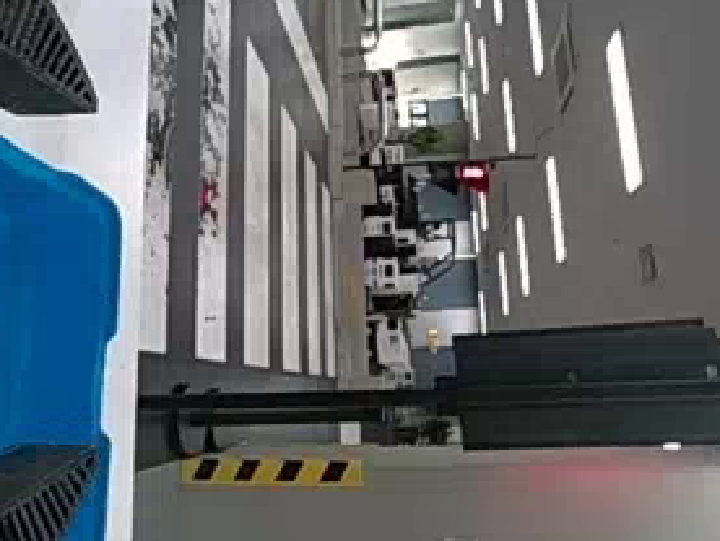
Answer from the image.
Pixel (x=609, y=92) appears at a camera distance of 444 centimetres.
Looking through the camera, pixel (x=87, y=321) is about 45 centimetres away.
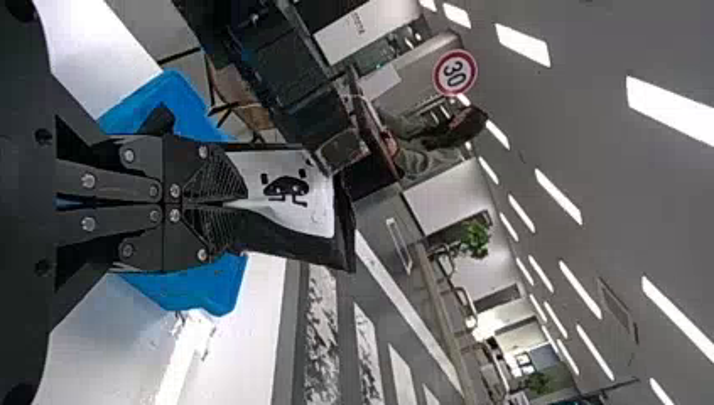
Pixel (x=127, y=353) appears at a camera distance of 37 centimetres.
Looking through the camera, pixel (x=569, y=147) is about 395 centimetres away.
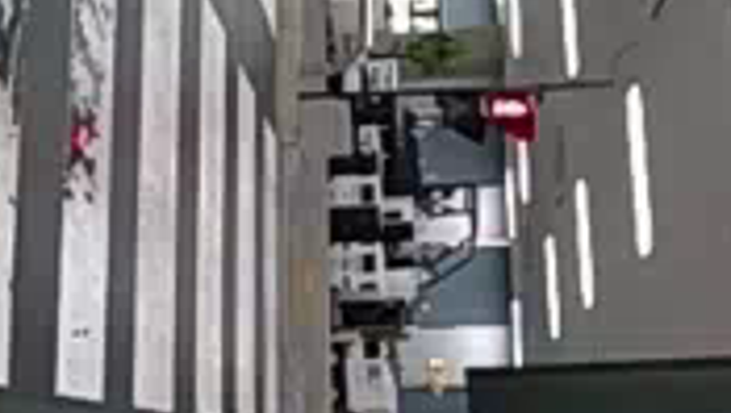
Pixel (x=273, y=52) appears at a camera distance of 645 centimetres.
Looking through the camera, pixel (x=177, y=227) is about 394 centimetres away.
